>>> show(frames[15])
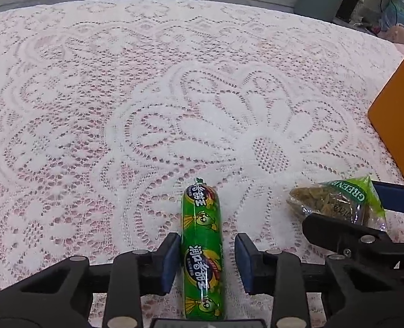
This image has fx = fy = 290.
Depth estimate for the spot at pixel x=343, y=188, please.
16.1cm
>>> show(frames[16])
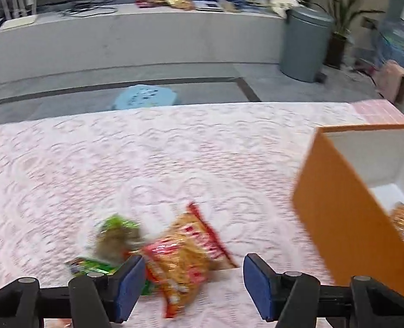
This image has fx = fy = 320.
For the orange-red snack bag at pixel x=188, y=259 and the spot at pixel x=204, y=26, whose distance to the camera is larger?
the spot at pixel x=204, y=26
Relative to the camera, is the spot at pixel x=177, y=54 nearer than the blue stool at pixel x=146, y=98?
no
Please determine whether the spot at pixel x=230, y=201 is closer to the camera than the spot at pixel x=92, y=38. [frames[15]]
yes
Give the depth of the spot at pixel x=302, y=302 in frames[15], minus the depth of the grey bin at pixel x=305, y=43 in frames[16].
-150.9cm
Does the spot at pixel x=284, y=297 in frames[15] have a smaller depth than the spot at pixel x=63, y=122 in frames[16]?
yes
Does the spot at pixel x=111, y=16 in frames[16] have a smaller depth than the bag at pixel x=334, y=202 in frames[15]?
no
